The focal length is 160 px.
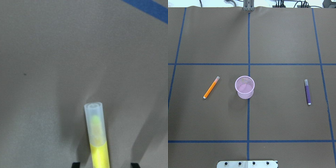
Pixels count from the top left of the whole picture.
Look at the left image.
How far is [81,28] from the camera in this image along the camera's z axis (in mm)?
131

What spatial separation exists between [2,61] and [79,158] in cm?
11.5

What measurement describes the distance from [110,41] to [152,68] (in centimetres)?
4.4

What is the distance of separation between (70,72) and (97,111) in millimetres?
40

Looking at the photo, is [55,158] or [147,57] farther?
[55,158]

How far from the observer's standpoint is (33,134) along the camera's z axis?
154 mm

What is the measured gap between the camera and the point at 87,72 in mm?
139

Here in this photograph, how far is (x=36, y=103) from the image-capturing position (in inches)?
5.76

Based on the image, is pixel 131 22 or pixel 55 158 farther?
pixel 55 158

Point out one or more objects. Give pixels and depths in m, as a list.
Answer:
- yellow pen (96, 140): 0.142 m

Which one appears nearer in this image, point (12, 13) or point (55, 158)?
point (12, 13)

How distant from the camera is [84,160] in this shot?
0.16m

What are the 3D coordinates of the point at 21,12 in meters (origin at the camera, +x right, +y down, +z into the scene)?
(-0.049, -0.056, 0.128)

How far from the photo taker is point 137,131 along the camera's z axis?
0.500ft

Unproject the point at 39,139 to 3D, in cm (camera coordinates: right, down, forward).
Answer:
(-4.2, 5.3, 15.5)

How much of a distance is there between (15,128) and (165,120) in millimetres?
140

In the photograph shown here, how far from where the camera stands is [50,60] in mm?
137

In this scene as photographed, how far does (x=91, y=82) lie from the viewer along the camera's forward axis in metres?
0.14
